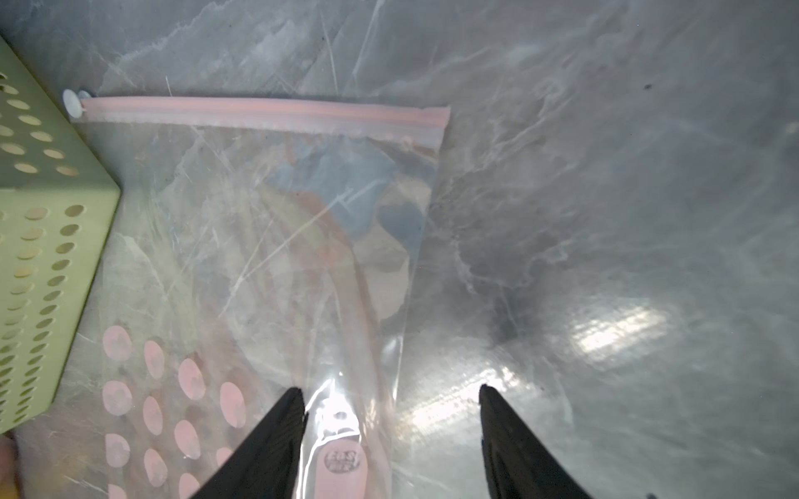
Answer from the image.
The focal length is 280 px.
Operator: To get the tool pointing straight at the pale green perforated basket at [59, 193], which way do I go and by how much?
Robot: left: 18.8 centimeters, up: 4.1 centimeters
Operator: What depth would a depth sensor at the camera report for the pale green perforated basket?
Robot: 15.8 centimeters
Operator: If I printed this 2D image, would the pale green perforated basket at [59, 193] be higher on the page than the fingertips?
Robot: yes
